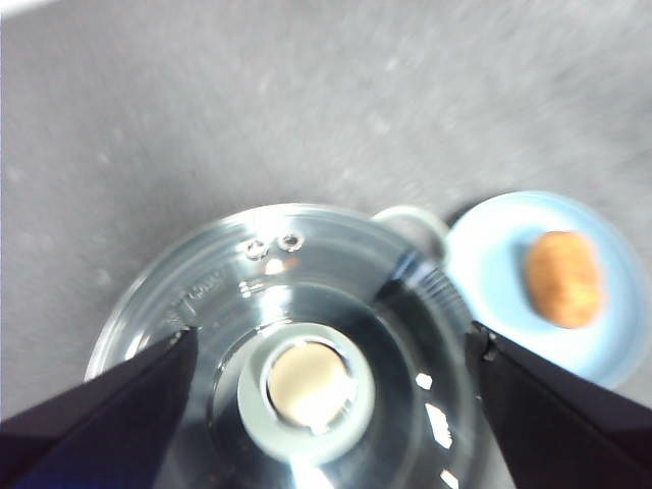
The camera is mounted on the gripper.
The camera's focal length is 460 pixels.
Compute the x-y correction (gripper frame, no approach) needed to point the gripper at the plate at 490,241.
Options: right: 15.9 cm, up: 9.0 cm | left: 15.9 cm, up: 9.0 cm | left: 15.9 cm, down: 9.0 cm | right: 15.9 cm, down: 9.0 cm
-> right: 15.9 cm, down: 9.0 cm
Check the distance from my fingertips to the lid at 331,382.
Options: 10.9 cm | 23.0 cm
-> 10.9 cm
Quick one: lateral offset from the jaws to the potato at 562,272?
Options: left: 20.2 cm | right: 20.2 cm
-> right: 20.2 cm
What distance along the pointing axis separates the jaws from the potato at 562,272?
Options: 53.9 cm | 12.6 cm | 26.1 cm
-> 26.1 cm
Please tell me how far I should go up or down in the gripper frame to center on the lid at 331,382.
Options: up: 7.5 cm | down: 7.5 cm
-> down: 7.5 cm
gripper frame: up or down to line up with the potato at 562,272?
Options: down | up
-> down
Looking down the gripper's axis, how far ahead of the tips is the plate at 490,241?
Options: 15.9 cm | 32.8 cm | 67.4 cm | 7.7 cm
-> 32.8 cm
